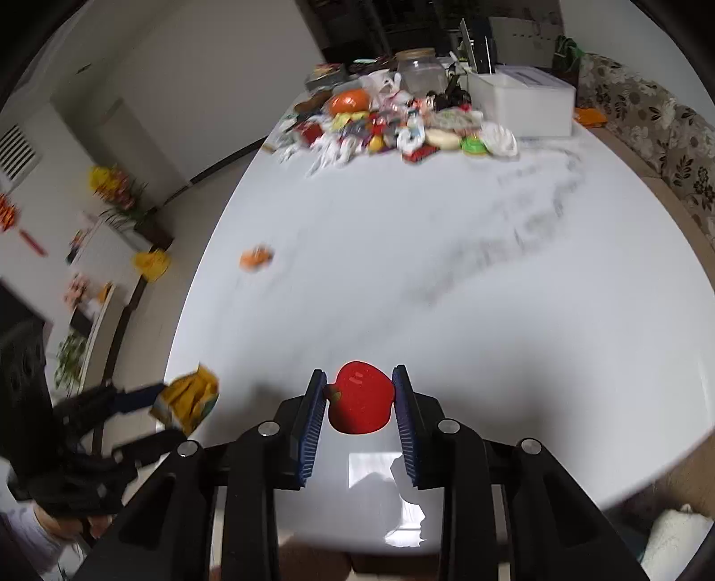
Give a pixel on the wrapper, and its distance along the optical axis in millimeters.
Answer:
(187,397), 156 millimeters

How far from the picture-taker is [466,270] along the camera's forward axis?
25.7 centimetres

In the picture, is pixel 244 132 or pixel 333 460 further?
pixel 244 132

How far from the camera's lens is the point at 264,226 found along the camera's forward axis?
1.366 ft

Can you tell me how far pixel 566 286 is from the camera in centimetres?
21.1

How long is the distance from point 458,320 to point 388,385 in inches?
5.54

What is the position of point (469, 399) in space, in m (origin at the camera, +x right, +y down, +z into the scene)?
(0.086, 0.071, 0.198)

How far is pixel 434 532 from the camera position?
0.152 m

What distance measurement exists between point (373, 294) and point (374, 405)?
17.3cm

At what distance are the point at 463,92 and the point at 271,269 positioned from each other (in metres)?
0.500

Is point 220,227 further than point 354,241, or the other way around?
point 220,227

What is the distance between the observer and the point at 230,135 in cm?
260.5

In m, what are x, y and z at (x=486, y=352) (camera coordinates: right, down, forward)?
(0.106, 0.035, 0.213)

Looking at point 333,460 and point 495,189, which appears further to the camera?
point 495,189

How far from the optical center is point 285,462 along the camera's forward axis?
0.242ft

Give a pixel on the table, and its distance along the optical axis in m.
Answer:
[446, 268], 0.266 m

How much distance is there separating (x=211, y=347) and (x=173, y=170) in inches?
159.45

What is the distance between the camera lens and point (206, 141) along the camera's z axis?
8.498 ft

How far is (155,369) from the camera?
1445 millimetres
